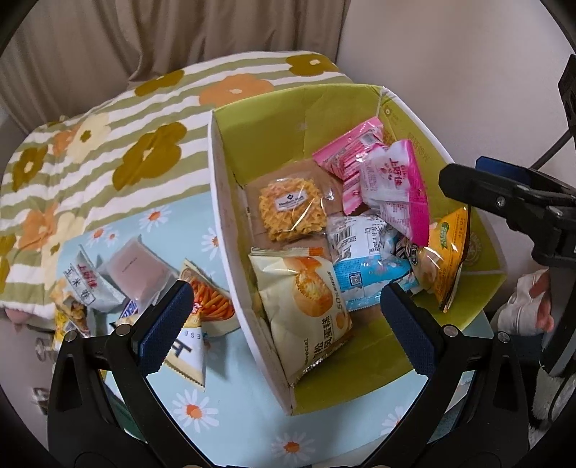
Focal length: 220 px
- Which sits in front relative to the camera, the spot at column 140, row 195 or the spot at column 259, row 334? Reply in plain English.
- Between the spot at column 140, row 195 and the spot at column 259, row 334, the one that comes first in depth is the spot at column 259, row 334.
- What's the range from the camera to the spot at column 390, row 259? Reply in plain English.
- In camera coordinates, the spot at column 390, row 259 has a depth of 20.8 centimetres.
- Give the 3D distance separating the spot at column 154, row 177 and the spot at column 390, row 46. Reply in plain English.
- Measured point to point, the spot at column 154, row 177 and the spot at column 390, row 46 are 98.8 centimetres apart.
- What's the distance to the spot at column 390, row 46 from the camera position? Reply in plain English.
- Relative to the camera, the spot at column 390, row 46 sits at a depth of 61.0 centimetres.
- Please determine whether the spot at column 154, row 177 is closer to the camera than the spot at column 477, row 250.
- no
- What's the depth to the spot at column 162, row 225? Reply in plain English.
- The range from the camera to the spot at column 162, row 225 is 30.5 centimetres.
